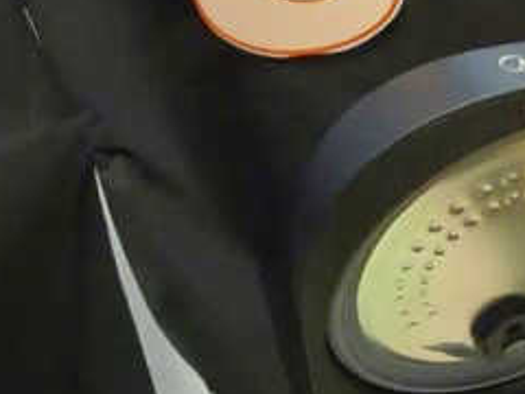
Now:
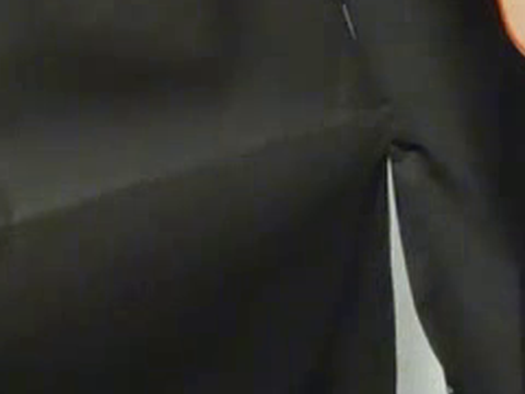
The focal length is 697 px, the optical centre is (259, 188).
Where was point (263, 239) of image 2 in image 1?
out of view
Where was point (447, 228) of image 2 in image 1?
[170, 231]
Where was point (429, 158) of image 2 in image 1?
[138, 161]
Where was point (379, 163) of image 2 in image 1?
[85, 174]
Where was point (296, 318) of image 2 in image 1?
[30, 353]
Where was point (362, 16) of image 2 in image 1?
[44, 18]
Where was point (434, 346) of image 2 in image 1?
[182, 352]
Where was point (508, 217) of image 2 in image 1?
[232, 210]
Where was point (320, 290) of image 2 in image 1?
[48, 318]
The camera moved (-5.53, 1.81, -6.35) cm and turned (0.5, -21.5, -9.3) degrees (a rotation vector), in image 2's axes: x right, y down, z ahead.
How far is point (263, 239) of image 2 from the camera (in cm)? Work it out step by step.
In image 1: out of view, so can't triangulate
Depth by eye ~ 87.1 cm
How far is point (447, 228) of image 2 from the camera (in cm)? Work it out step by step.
In image 1: (170, 231)
Lens distortion: too large to triangulate
Depth by eye ~ 108.6 cm
